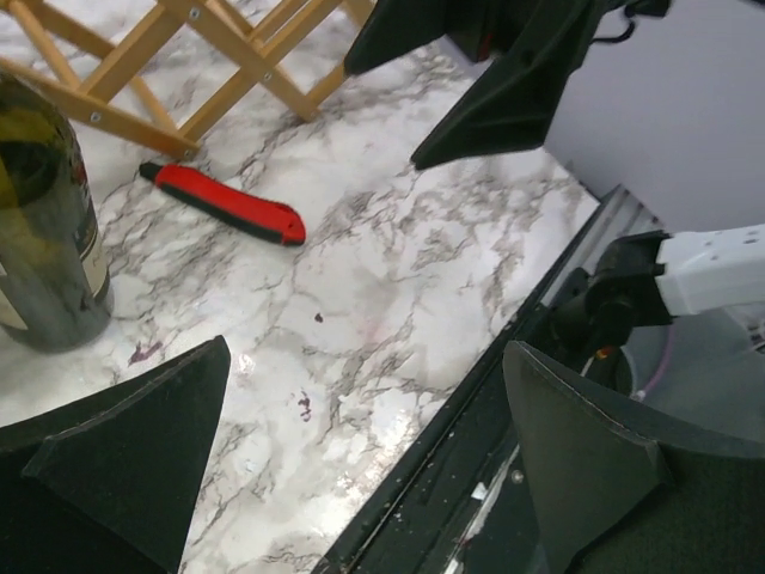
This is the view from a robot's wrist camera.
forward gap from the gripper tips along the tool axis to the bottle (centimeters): 9.3
